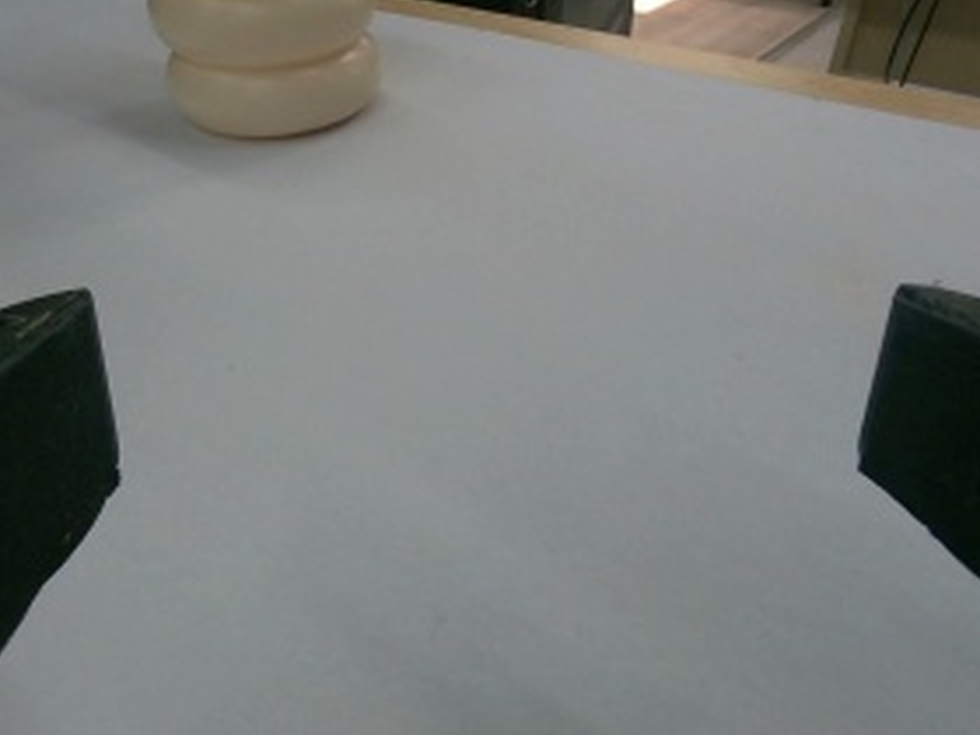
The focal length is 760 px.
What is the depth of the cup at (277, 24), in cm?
32.7
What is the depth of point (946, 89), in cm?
128.3
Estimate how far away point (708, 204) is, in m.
0.289
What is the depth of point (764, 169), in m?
0.310
